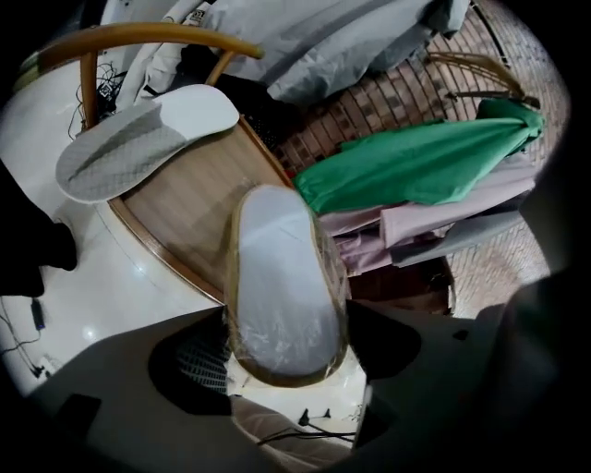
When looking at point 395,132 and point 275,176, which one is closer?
point 395,132

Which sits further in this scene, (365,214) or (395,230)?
(365,214)

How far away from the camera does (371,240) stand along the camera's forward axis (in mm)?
460

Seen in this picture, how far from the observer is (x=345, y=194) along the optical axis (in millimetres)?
300

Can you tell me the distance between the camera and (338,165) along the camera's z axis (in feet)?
0.86

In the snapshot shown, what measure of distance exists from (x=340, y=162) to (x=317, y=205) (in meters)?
0.13

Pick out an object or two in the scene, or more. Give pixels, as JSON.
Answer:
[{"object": "wooden shelf", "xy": [189, 199]}, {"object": "slipper", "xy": [287, 287]}]

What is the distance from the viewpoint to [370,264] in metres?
0.47

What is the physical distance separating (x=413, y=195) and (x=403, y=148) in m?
0.09

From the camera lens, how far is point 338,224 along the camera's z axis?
1.428 ft

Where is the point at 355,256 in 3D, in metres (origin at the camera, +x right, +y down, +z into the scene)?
(0.233, 0.088, 0.482)

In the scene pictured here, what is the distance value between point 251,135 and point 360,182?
0.26 metres

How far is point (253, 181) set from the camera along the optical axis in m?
0.27

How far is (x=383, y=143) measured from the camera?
0.663 ft

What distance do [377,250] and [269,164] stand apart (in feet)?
1.46

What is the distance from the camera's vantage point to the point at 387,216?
0.768ft

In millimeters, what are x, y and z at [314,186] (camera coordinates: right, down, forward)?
(51, -109, 317)
